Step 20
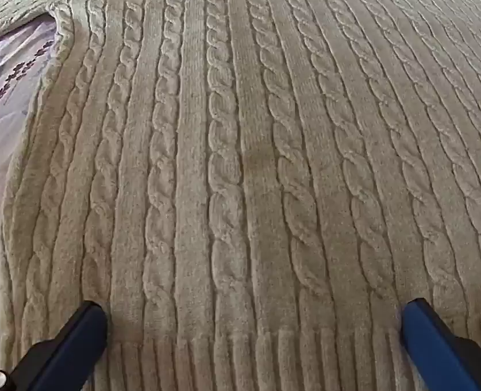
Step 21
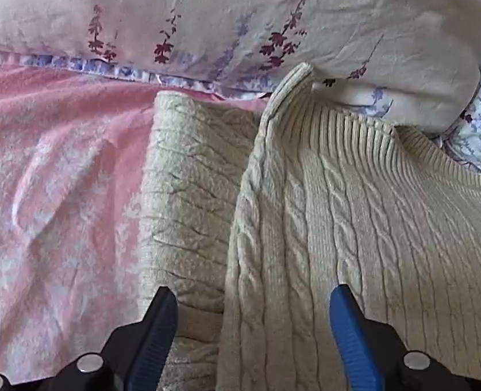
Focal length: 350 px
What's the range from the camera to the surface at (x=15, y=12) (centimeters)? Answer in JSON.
{"result_cm": 13.8}
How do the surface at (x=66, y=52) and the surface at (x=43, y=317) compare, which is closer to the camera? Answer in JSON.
{"result": "surface at (x=43, y=317)"}
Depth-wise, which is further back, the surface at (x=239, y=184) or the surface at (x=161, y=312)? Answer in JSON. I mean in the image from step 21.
{"result": "surface at (x=239, y=184)"}
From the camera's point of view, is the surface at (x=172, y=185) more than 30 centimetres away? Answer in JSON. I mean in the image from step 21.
{"result": false}
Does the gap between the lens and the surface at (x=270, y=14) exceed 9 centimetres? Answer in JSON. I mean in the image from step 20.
{"result": true}
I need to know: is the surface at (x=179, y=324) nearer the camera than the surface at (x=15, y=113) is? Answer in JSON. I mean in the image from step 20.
{"result": true}
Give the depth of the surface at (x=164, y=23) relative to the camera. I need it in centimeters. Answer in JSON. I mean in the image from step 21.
{"result_cm": 16.5}
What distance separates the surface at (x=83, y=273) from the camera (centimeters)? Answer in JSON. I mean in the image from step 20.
{"result_cm": 11.5}
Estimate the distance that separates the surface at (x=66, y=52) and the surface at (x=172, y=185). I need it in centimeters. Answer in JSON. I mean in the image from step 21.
{"result_cm": 11.6}
